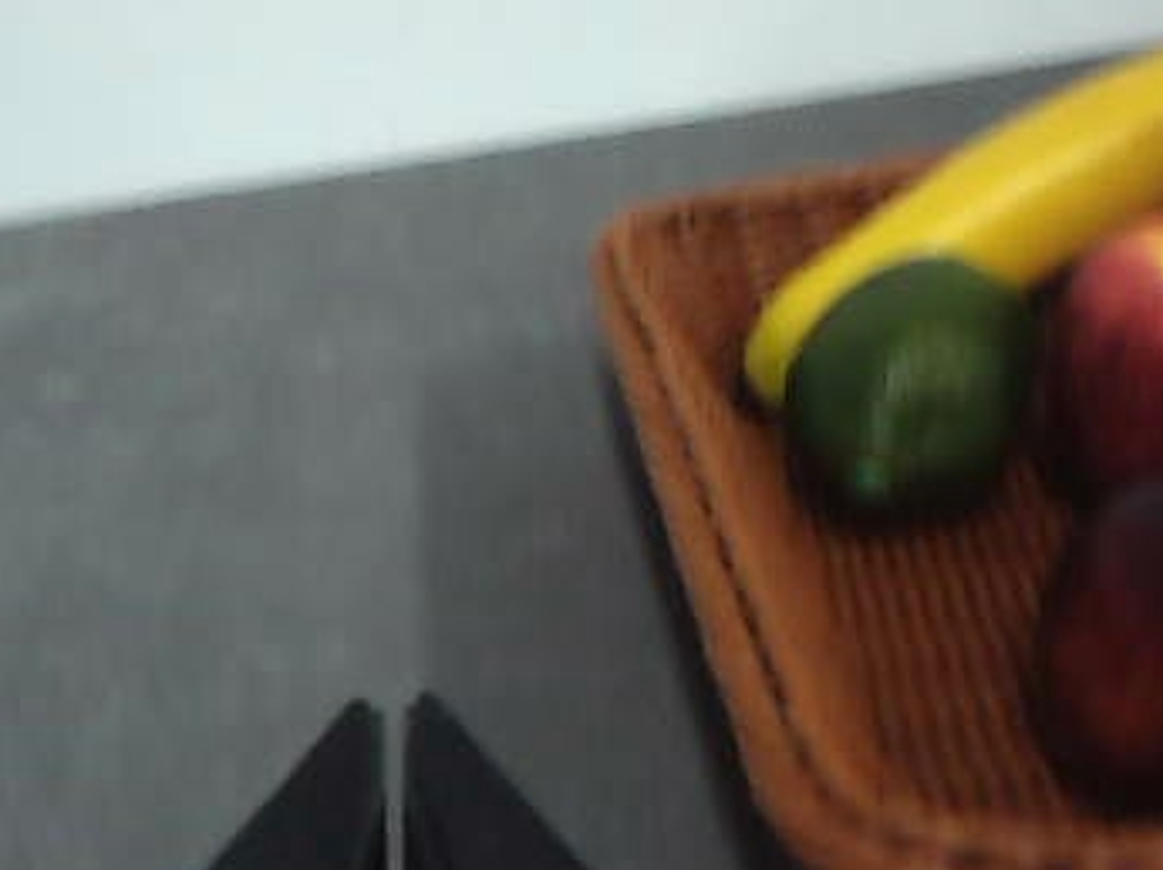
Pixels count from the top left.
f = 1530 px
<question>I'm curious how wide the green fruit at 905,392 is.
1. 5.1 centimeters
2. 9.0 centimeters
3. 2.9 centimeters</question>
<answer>1</answer>
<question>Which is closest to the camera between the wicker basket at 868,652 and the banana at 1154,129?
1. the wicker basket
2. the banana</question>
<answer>1</answer>
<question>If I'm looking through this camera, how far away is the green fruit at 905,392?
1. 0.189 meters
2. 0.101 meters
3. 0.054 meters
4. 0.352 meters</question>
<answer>4</answer>
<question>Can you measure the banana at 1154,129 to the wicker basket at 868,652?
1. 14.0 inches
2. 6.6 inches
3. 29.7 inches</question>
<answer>2</answer>
